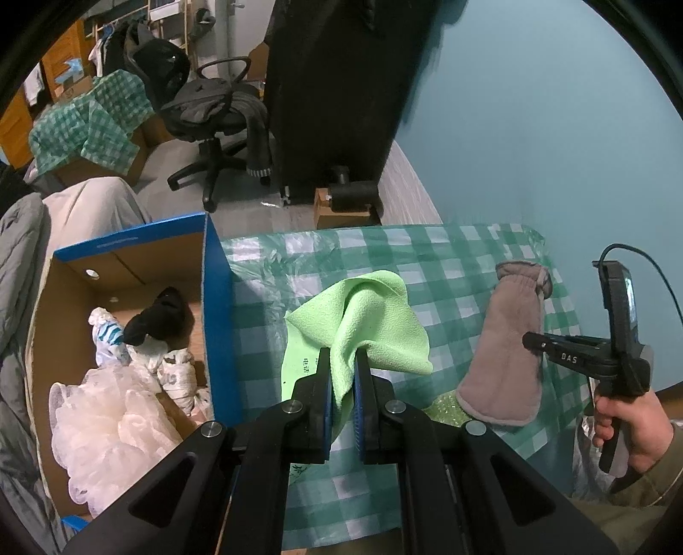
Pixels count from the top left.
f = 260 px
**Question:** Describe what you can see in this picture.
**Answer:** My gripper is over a table with a green and white checked cover, where a light green cloth and a grey-brown fabric item lie near an open cardboard box of soft items, while a person's hand holds a black device on the right and an office chair stands in the background.

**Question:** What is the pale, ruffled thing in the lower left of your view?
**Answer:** It looks like a mesh bath pouf.

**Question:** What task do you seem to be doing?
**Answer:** Picking up or handling a light green cloth

**Question:** What is the true 3D distance from the light green cloth at column 376, row 325 to the office chair at column 214, row 120?
**Answer:** Around 106.3 centimeters

